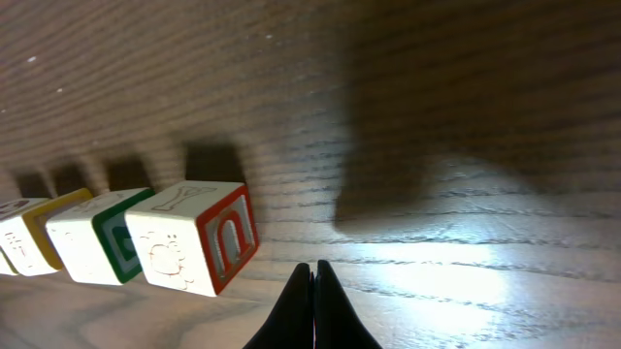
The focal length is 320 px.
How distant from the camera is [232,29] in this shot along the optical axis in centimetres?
9.8

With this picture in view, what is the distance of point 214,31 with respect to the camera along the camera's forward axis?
0.100 m

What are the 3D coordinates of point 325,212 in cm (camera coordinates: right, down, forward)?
(0.6, 1.4, 10.9)

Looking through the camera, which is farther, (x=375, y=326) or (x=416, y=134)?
(x=375, y=326)

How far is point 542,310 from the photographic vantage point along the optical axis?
0.306ft

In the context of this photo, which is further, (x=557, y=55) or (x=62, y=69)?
(x=62, y=69)

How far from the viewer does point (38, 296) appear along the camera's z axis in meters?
0.222

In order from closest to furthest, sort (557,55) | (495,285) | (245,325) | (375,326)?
1. (557,55)
2. (495,285)
3. (375,326)
4. (245,325)

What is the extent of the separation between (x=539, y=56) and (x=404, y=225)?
0.057 m

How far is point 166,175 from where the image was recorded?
13.1 centimetres

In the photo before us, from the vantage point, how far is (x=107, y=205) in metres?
0.123

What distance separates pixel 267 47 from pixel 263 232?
0.220 ft

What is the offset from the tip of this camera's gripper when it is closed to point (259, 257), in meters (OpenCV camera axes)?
(-0.019, -0.001, 0.033)

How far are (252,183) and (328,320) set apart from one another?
0.213 feet

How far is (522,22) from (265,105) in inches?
2.81

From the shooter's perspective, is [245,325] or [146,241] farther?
[245,325]

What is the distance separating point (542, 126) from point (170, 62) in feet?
0.377

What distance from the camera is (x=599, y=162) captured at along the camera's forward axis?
0.247ft

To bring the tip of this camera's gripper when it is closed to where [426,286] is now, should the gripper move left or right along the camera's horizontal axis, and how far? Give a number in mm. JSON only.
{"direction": "right", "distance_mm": 40}

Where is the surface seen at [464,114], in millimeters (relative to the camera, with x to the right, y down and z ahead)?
(41, -15, 83)

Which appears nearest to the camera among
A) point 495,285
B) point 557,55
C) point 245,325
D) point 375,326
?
point 557,55

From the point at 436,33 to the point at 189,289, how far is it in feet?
0.344

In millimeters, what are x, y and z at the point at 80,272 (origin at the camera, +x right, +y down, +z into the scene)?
(-92, 40, 126)

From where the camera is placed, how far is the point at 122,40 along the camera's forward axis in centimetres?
11.4

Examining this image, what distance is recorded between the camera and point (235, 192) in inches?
4.34

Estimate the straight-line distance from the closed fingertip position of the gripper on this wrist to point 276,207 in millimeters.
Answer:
33

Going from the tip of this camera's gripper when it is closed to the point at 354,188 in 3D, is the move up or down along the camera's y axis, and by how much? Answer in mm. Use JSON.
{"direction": "up", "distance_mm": 30}
